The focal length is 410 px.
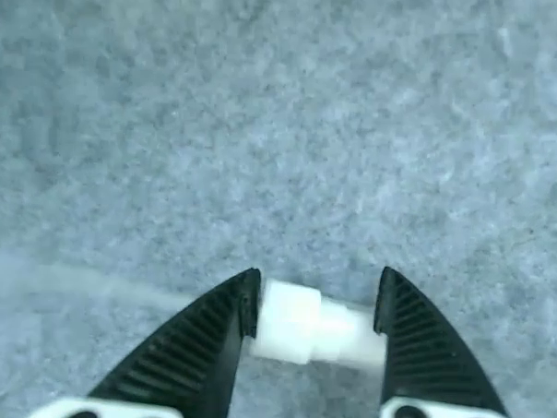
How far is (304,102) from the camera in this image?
119mm

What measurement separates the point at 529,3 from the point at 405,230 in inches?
2.64

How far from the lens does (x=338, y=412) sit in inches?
5.77

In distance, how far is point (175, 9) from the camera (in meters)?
0.119

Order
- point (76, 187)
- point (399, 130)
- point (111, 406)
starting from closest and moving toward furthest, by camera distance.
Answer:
1. point (111, 406)
2. point (399, 130)
3. point (76, 187)

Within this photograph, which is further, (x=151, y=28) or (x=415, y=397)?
(x=151, y=28)

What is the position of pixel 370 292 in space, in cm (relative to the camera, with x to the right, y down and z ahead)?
(2.9, 2.6, 13.1)

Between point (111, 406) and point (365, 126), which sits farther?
point (365, 126)

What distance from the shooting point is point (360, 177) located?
4.81 inches

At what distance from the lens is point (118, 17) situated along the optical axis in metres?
0.123

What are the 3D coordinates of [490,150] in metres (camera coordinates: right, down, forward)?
(0.058, -0.016, 0.113)

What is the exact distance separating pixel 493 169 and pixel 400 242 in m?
0.033

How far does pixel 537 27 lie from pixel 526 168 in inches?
1.43

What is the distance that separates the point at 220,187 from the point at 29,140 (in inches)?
2.59

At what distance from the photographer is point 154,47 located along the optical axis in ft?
0.405

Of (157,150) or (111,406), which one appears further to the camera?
(157,150)

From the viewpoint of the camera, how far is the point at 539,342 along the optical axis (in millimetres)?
126

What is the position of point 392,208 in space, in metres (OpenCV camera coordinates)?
(0.034, 0.000, 0.123)

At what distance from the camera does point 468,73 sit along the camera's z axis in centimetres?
10.9

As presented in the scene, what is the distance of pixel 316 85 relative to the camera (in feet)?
0.385

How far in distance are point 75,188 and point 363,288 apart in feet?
0.329

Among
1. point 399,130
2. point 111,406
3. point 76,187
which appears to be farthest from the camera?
point 76,187

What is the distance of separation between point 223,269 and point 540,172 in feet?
0.324
